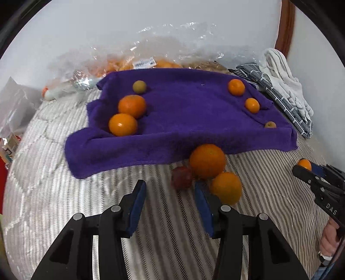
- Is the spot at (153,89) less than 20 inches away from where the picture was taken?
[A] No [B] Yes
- B
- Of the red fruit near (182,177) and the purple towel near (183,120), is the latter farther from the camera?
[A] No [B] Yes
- B
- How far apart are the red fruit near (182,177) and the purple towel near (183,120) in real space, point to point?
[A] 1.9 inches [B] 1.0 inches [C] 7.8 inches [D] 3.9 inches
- D
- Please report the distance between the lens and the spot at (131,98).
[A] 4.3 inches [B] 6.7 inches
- B
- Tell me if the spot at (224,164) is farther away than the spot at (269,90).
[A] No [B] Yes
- A
